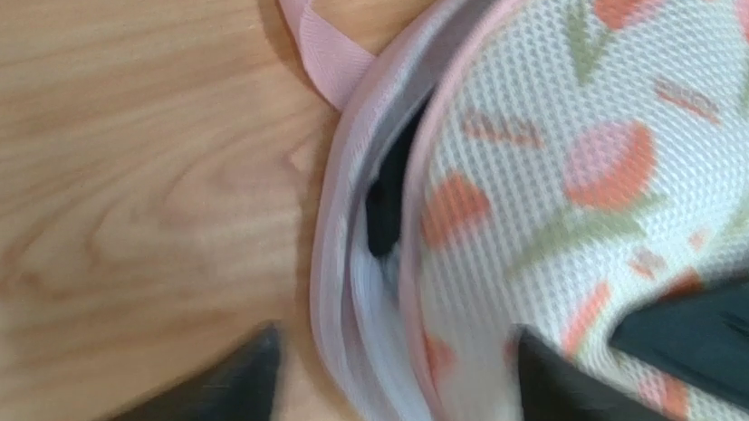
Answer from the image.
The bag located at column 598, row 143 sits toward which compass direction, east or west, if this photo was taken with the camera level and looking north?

east

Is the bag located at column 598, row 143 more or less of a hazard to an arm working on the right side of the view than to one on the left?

more

